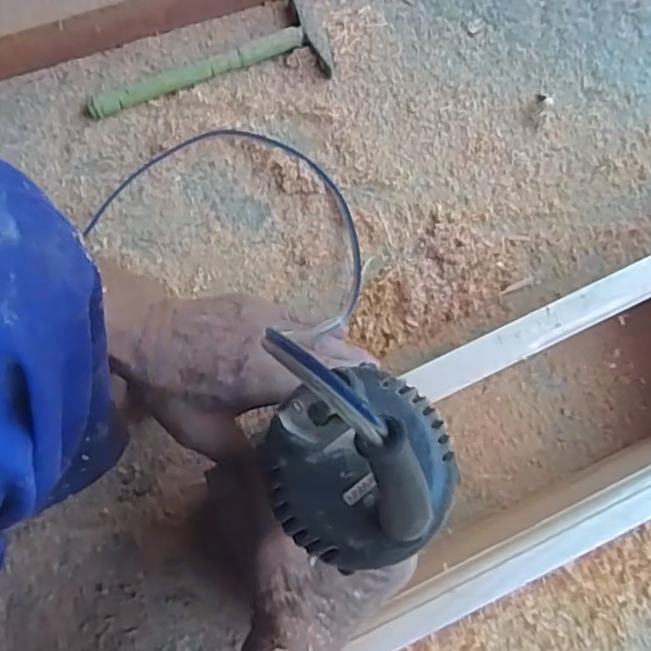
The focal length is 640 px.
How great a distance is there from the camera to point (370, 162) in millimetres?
594

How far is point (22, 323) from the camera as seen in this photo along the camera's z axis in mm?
187

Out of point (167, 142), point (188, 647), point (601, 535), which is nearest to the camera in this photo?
point (601, 535)

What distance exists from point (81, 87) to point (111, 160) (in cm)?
8.6

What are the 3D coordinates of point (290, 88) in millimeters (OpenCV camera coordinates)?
(-36, -234, 606)

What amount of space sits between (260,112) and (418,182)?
166 millimetres

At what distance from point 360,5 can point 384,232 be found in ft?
0.80

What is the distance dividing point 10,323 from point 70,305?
0.04 metres

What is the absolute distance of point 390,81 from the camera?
0.61 m

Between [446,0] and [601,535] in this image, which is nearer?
[601,535]

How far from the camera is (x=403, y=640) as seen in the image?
0.42m

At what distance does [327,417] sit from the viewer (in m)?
0.24

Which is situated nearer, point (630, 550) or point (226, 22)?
point (630, 550)

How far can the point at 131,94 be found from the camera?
58.6 centimetres

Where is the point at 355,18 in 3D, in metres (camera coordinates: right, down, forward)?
(0.029, -0.308, 0.617)

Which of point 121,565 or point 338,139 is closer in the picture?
point 121,565

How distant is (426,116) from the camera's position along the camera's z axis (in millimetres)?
606

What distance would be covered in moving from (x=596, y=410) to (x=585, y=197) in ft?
0.63

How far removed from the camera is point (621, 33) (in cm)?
62.8

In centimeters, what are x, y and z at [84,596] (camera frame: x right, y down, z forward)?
(-19.6, 21.6, 52.0)

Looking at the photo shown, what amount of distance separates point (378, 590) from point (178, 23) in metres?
0.54

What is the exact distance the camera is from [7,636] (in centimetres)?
51.6

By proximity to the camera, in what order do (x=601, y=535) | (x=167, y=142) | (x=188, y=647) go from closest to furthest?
1. (x=601, y=535)
2. (x=188, y=647)
3. (x=167, y=142)
